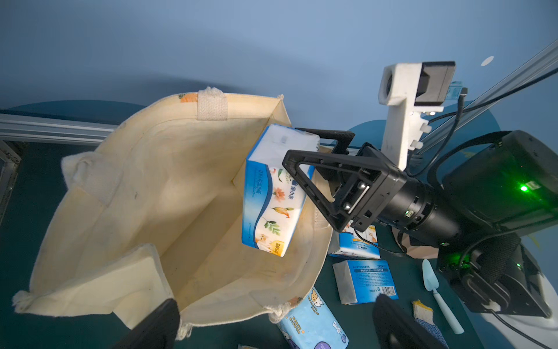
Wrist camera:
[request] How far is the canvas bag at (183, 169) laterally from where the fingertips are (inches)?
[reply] 6.0 to the left
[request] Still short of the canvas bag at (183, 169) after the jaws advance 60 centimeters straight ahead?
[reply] no
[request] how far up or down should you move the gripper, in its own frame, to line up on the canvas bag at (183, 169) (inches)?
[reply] 1.4 down
